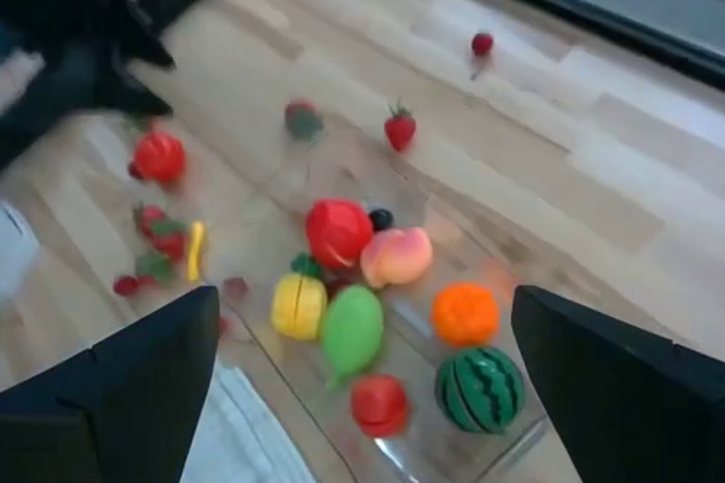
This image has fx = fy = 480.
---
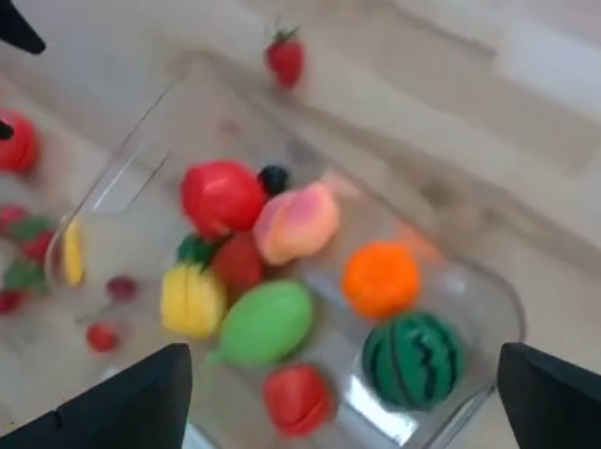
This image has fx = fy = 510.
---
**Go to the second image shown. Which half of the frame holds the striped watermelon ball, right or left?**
right

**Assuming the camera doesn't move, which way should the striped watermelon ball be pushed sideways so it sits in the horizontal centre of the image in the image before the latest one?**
left

